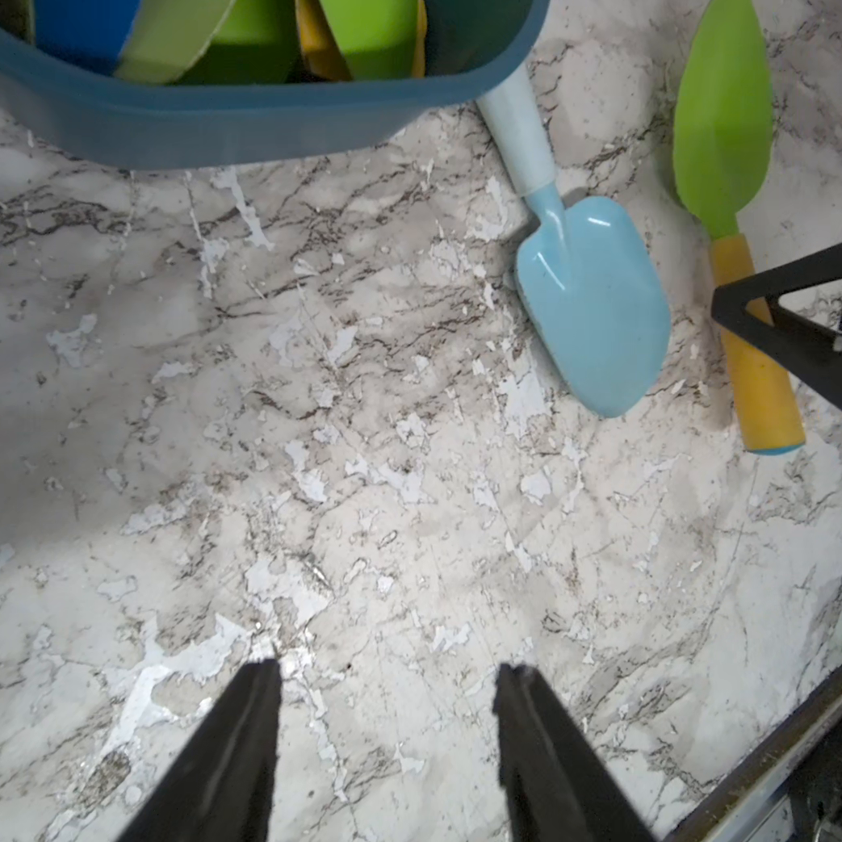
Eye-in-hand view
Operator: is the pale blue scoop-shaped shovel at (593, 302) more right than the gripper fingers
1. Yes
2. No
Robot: 1.
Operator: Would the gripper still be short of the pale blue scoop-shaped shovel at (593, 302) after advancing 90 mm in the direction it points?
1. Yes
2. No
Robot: 1.
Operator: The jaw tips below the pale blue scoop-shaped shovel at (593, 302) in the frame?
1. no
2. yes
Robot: 2.
